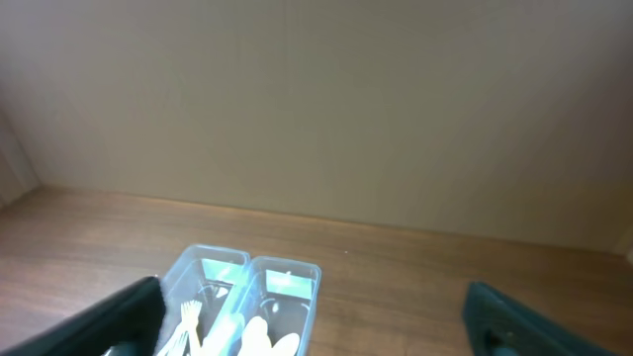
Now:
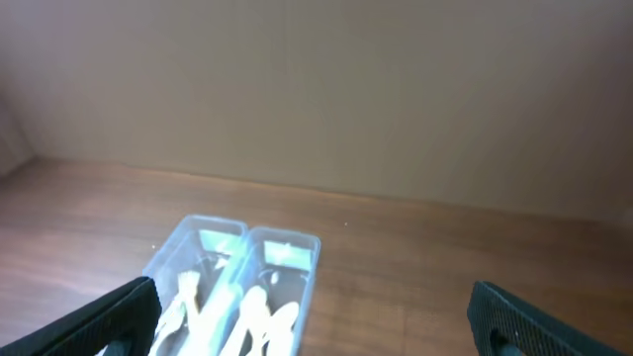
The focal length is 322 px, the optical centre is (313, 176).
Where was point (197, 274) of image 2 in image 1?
[199, 304]
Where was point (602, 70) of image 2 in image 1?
[585, 106]
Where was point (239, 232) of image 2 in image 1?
[242, 262]
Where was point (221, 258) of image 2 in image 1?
[222, 287]
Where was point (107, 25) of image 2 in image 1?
[119, 62]
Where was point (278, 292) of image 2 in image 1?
[279, 321]
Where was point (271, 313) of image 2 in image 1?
[272, 344]
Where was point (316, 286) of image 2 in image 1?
[316, 315]
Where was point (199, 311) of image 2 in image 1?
[200, 342]
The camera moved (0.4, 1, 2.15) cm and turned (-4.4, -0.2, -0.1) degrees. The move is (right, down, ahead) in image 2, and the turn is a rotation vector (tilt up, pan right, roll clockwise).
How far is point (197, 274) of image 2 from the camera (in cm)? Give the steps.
Match in image 1: (199, 304)
Lens distortion: small
With the camera's turn undone = (199, 304) rotated by (4.4, 0.2, 0.1) degrees = (203, 276)
Shift in x = 203 − 197 = 6 px, too small to triangulate
Depth ≈ 61.6 cm
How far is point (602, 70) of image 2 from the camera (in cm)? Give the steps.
Match in image 1: (585, 106)
Lens distortion: small
With the camera's turn undone = (585, 106) rotated by (4.4, 0.2, 0.1) degrees = (593, 80)
Shift in y = 80 − 70 = 10 px
Pixels from centre = 80 − 176 = -96 px
Depth = (focal length × move down − pixels from centre × move ahead) / shift = (322 × 1 − (-96) × 2.15) / 10 = (322 − (-206.4)) / 10 = 528.4 / 10 = 52.8 cm
